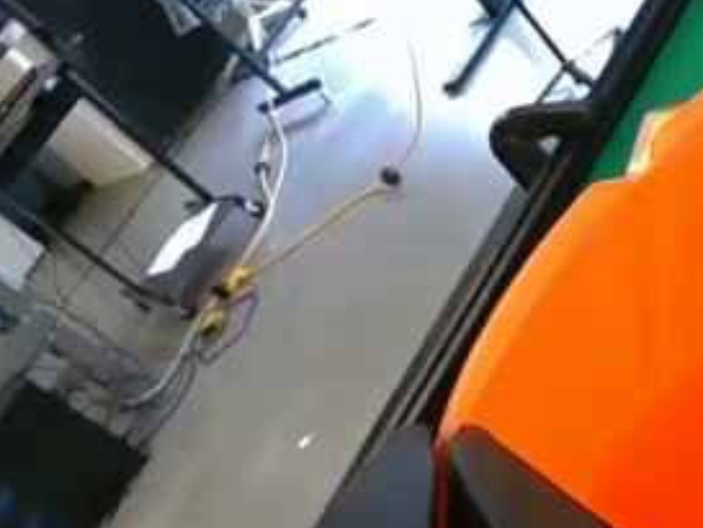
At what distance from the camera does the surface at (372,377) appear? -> 2.13 metres
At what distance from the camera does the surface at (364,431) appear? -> 1.99 metres
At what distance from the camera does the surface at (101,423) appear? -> 2.90 metres
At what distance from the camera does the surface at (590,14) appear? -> 2.54 metres
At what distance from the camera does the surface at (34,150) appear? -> 3.16 metres
